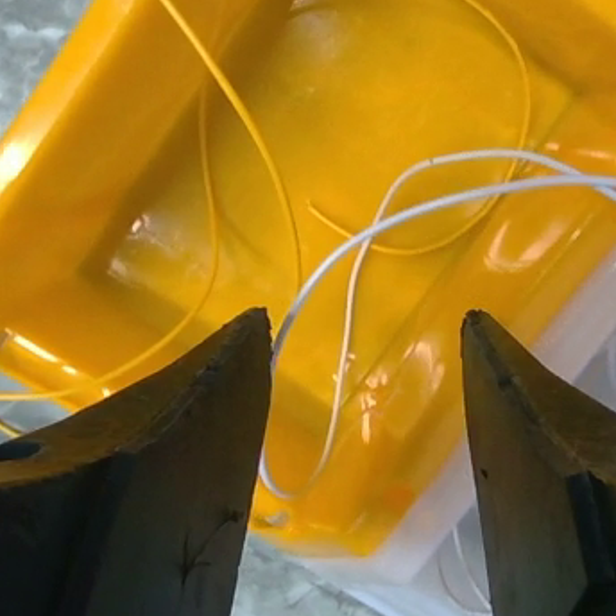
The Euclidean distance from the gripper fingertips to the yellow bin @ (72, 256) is 0.11 m.
